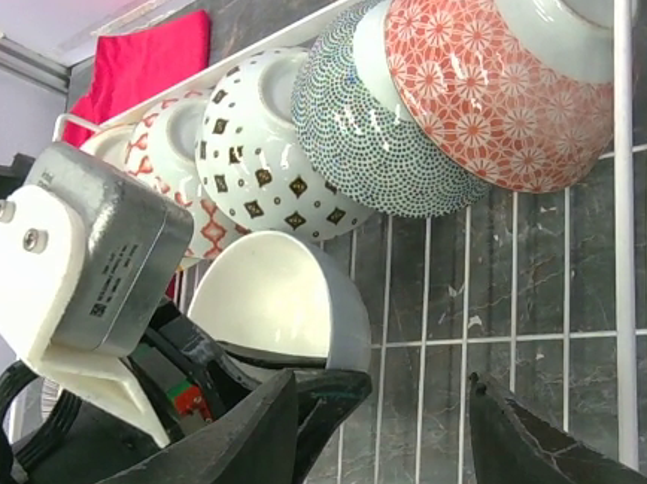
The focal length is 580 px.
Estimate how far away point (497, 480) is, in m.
0.109
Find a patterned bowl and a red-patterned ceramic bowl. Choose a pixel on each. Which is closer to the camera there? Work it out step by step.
Patterned bowl: pixel (361, 137), depth ≈ 25.6 cm
Red-patterned ceramic bowl: pixel (500, 52), depth ≈ 20.8 cm
Compare the depths: 20.8 < 25.6
Closer: red-patterned ceramic bowl
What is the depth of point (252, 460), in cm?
9.6
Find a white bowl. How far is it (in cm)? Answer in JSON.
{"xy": [275, 295], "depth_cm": 32.6}
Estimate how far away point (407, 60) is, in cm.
22.8
